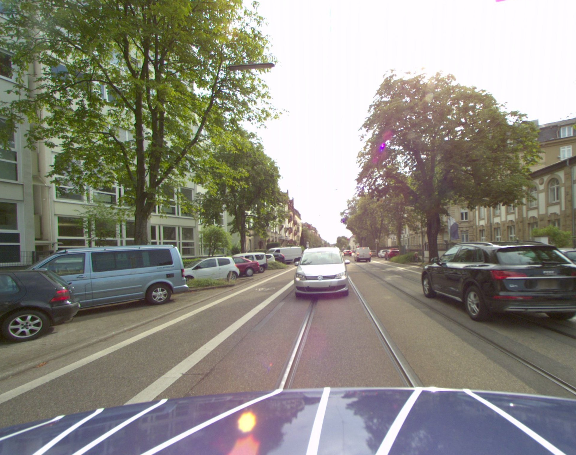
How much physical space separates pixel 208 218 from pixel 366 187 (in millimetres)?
16466

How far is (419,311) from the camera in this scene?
654cm

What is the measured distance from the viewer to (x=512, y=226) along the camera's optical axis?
1002 inches

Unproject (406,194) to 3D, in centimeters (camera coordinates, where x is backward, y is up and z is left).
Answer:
(-2415, 306, -1111)

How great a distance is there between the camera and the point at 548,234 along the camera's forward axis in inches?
572

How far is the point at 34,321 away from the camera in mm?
6088

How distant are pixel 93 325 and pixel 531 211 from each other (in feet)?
105

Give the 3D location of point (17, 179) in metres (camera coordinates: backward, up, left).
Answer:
(-14.98, 2.11, 12.32)

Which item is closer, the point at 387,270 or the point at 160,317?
the point at 160,317

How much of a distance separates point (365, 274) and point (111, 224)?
1555 cm

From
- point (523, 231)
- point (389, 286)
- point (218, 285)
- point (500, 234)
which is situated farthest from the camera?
point (500, 234)

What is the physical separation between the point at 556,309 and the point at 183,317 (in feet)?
26.9

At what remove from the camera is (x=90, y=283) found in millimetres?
8443

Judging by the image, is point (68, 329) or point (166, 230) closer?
point (68, 329)

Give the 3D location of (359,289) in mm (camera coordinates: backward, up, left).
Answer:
(-10804, -2571, -3040)

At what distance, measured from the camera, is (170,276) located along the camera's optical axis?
377 inches

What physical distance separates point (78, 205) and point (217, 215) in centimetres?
816

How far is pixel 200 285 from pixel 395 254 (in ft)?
98.4

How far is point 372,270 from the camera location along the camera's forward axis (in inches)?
773

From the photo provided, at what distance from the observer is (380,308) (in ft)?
23.1

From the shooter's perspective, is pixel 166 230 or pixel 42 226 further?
pixel 166 230

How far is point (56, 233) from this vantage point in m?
18.7

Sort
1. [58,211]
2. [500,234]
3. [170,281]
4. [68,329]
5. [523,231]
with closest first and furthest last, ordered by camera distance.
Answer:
[68,329], [170,281], [58,211], [523,231], [500,234]
